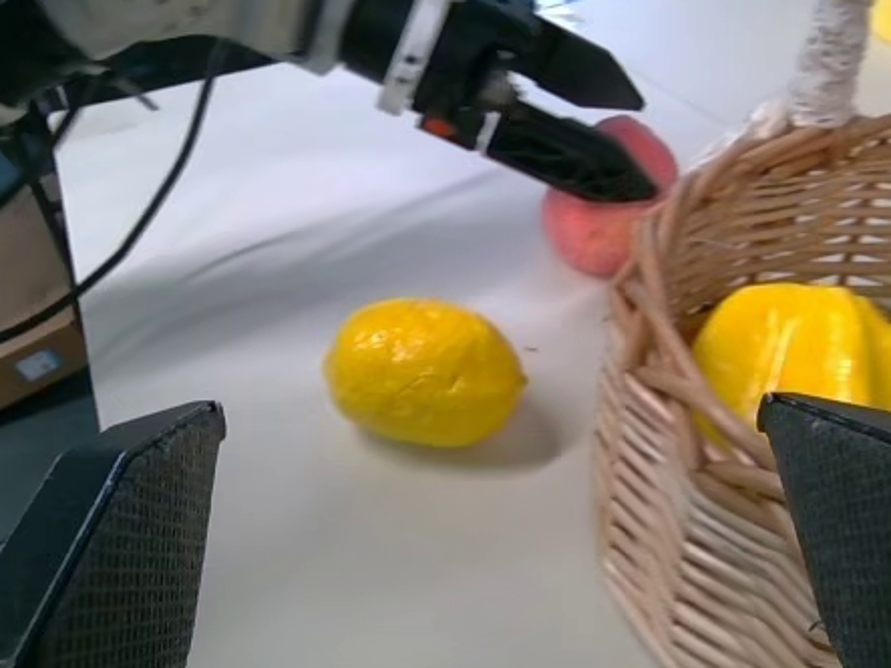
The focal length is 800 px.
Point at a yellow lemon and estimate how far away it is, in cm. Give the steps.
Pixel: (421, 371)
Endpoints: (335, 343), (515, 402)
Size in pixels = √((515 − 335)² + (402 − 343)²) = 189 px
Real size ≈ 6.7 cm
Depth = focal length × real size / size in pixels = 800 × 6.7 / 189 = 28.4 cm
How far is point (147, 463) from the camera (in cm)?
7.7
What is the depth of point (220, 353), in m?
0.354
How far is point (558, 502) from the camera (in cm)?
27.9
